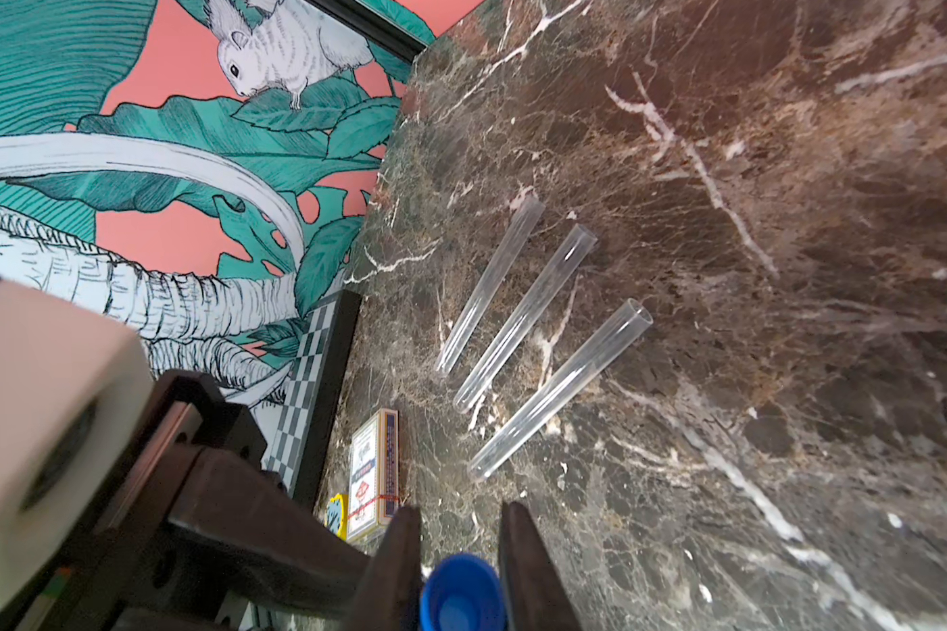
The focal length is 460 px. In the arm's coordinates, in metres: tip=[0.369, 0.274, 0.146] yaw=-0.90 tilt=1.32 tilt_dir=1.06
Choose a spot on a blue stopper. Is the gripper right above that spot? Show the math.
Blue stopper: pixel (463, 611)
Spot straight below the gripper: (776, 562)
Offset right in the image ≈ 0.009 m (measured parallel to the ground, though from here the point appears left of the landing spot)
Offset up in the image ≈ -0.015 m
Image right, in the arm's axes = (cos(yaw), sin(yaw)) = (cos(-0.90), sin(-0.90)) = (0.622, -0.783)
Image up, in the arm's axes = (-sin(yaw), cos(yaw)) = (0.783, 0.622)
Move = offset right * image right + offset up * image up = 0.009 * (0.622, -0.783) + (-0.015) * (0.783, 0.622) = (-0.006, -0.016) m
New position = tip + move = (0.369, 0.274) + (-0.006, -0.016) = (0.363, 0.258) m
Length of the move = sqrt((-0.006)^2 + (-0.016)^2) = 0.017 m
Lined up (within 0.02 m)? 0.017 < 0.02, so yes
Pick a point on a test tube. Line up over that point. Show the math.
Test tube: pixel (630, 321)
Spot straight below the gripper: (776, 562)
Offset right in the image ≈ -0.023 m
Offset up in the image ≈ 0.093 m
Image right, in the arm's axes = (cos(yaw), sin(yaw)) = (cos(-0.90), sin(-0.90)) = (0.622, -0.783)
Image up, in the arm's axes = (-sin(yaw), cos(yaw)) = (0.783, 0.622)
Move = offset right * image right + offset up * image up = -0.023 * (0.622, -0.783) + 0.093 * (0.783, 0.622) = (0.059, 0.076) m
New position = tip + move = (0.369, 0.274) + (0.059, 0.076) = (0.428, 0.350) m
Length of the move = sqrt(0.059^2 + 0.076^2) = 0.096 m
Lined up already (within 0.02 m)? 0.096 >= 0.02, so no
